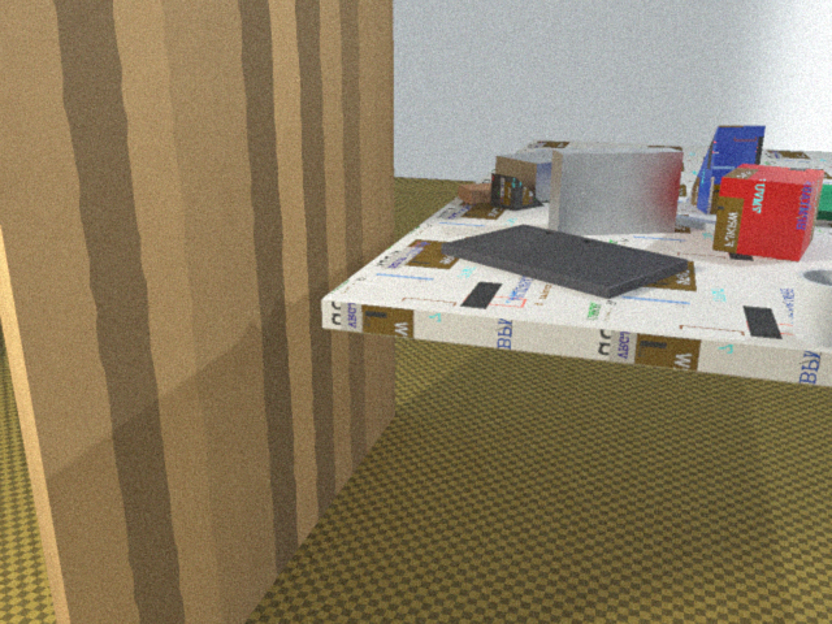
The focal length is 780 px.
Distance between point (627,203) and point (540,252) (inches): 6.7 inches
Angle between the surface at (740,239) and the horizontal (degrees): 90 deg
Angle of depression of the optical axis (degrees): 19 deg
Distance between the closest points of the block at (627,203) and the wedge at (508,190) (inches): 3.9 inches
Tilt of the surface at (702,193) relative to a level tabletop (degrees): 89 deg
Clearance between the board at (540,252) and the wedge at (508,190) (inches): 4.6 inches
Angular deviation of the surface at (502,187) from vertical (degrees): 0 deg
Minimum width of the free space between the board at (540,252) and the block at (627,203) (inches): 0.6 inches
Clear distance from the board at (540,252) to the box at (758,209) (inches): 3.5 inches
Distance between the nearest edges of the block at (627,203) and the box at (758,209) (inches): 2.2 inches
